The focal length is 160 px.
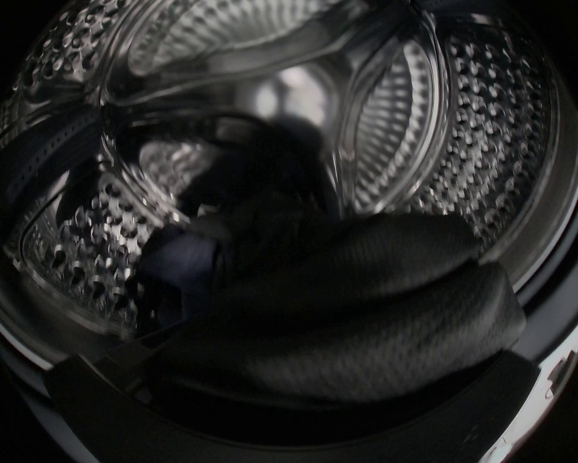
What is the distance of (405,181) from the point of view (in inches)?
9.37

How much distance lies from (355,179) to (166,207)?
276 mm

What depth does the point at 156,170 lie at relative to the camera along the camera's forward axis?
0.525ft

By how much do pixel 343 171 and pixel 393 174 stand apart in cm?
13.5

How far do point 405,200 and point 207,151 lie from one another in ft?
1.06

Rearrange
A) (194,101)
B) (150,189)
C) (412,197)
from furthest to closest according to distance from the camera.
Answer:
(412,197)
(150,189)
(194,101)

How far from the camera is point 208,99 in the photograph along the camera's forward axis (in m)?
0.11

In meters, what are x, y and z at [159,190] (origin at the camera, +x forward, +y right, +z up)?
(0.180, -0.184, 0.058)

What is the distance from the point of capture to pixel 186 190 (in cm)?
19.2

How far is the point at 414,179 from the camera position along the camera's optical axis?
22.8cm

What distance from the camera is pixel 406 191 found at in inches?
9.47

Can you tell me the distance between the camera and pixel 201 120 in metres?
0.13

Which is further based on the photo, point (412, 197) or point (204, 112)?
point (412, 197)

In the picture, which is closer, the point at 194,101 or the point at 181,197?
the point at 194,101

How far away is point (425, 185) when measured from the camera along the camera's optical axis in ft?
0.70

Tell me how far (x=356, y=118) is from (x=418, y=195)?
19.6 centimetres

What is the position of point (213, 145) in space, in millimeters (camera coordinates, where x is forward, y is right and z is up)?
(152, -84, 97)

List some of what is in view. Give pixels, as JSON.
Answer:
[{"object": "perforated steel drum", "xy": [482, 121]}]
